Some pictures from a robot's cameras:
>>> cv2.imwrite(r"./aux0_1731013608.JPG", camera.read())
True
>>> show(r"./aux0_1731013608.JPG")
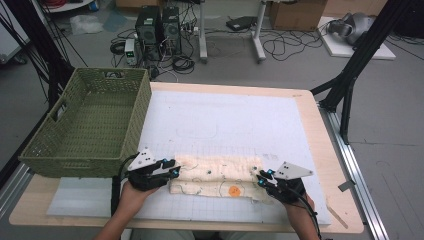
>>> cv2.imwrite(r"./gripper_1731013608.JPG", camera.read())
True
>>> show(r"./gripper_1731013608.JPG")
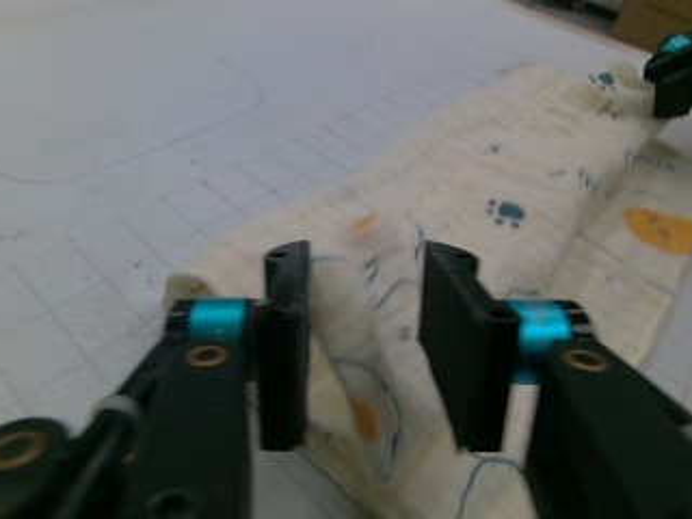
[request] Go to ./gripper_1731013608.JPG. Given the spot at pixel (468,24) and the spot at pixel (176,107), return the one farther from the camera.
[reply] the spot at pixel (468,24)
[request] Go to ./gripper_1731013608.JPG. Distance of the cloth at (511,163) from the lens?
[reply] about 22.5cm
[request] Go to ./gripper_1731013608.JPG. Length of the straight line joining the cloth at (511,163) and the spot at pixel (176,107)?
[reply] about 17.0cm
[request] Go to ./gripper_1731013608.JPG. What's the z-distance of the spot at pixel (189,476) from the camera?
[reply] about 4.5cm
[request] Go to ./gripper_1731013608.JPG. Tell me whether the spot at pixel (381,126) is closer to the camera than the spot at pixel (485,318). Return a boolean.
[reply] false
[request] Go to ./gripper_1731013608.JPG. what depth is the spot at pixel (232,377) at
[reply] about 6.1cm
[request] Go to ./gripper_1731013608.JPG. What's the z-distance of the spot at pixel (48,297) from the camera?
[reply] about 14.7cm
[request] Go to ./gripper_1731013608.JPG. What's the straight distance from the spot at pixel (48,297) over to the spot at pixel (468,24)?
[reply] about 39.9cm
